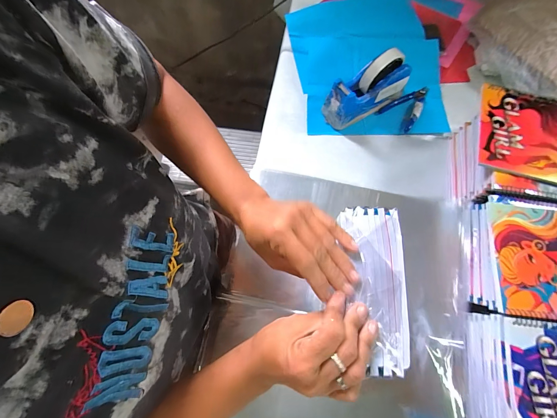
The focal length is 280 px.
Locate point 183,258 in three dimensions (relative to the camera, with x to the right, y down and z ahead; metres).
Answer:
(-0.090, 0.047, 0.264)

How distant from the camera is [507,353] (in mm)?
329

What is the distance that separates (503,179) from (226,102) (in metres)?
1.083

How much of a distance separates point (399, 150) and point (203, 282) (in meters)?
0.436

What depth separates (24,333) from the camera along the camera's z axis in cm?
14.7

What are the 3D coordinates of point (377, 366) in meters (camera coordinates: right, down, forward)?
(0.087, 0.139, 0.242)

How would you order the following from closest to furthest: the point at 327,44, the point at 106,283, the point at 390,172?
the point at 106,283, the point at 390,172, the point at 327,44

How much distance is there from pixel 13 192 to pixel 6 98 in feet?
0.159

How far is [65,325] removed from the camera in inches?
6.84

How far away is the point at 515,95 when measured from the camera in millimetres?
437

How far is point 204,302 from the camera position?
1.129 feet

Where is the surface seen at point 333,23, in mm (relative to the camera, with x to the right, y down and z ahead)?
(120, -405, 601)

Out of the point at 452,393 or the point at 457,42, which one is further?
the point at 457,42

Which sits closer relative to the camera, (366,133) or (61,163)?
(61,163)

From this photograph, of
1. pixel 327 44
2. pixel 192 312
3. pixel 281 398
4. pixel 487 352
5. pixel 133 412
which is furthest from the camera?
pixel 327 44

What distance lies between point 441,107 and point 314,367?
1.903ft

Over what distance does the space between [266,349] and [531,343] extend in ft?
1.067

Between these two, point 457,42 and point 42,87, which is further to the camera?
point 457,42

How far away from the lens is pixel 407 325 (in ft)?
0.829

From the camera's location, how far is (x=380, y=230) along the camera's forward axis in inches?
11.04

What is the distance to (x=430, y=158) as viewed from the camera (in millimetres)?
526

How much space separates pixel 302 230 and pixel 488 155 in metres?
0.342

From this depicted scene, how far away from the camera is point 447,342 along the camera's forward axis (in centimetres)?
41.7
